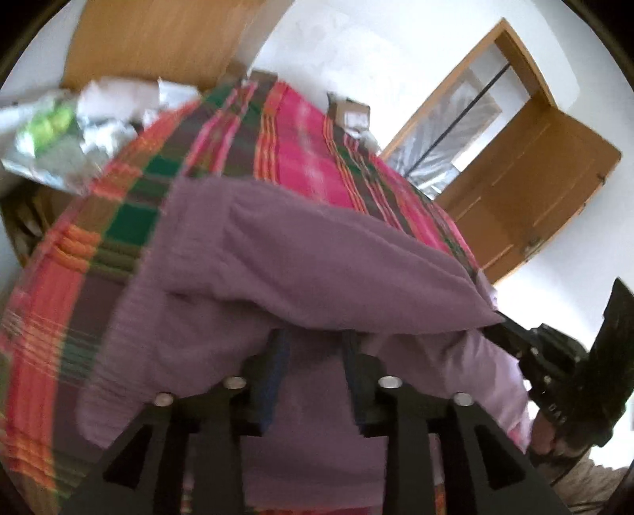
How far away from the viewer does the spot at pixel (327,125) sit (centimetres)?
49.9 centimeters
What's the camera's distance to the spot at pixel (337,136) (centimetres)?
50.6 centimeters
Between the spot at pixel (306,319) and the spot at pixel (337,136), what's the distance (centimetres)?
51.2 centimeters
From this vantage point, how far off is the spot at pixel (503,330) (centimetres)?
14.0 centimeters
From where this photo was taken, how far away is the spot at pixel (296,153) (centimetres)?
33.4 centimeters
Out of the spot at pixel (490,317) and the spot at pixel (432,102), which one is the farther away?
The spot at pixel (432,102)
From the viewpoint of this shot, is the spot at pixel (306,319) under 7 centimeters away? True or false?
False
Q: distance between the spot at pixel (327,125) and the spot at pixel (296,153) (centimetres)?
24.1 centimeters
